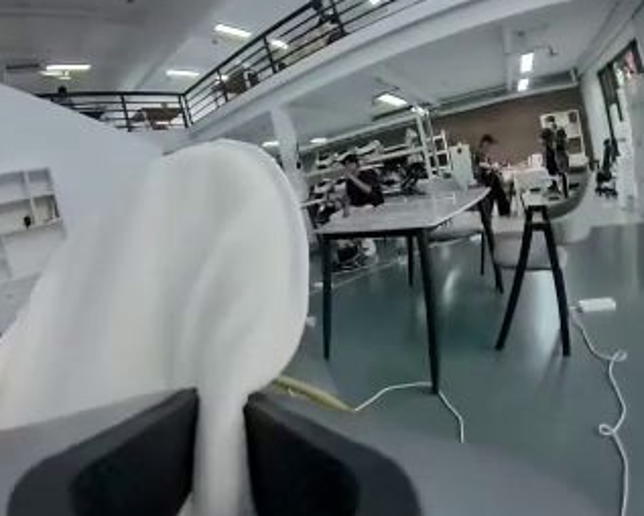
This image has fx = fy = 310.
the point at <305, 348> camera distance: 1.83 m
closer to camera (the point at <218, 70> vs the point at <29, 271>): the point at <29, 271>
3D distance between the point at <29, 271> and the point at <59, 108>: 1.92 m
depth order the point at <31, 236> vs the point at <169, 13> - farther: the point at <169, 13>
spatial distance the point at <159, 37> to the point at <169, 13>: 0.67 m
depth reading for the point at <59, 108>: 2.39 m
